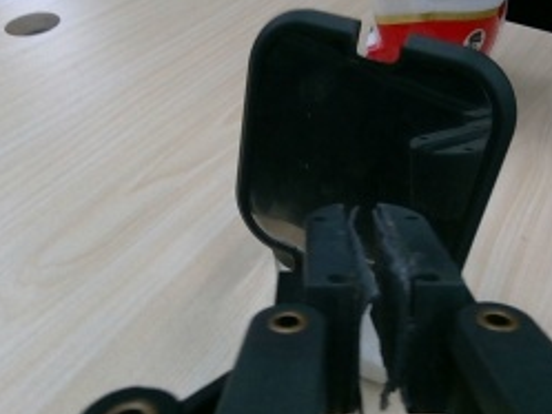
- What's the range from the camera to the lid at pixel [375, 111]? Answer in a sentence.
- Measured from the camera, the lid at pixel [375, 111] is 0.133 meters away.
- For my depth test, please say which of the spot at [127, 116] and the spot at [424, 52] is the farther object. Answer in a sentence.
- Of the spot at [127, 116] and the spot at [424, 52], the camera is farther from the spot at [127, 116].
- How far are the spot at [96, 184] and the lid at pixel [375, 111] from each other? Answer in a sentence.
- The direct distance between the spot at [96, 184] and the lid at pixel [375, 111] works out to 0.238 meters.
- Which is closer to where the photo was taken from, the spot at [96, 184] or the spot at [169, 45]? Answer in a sentence.
- In this photo, of the spot at [96, 184] and the spot at [169, 45], the one closer to the camera is the spot at [96, 184].
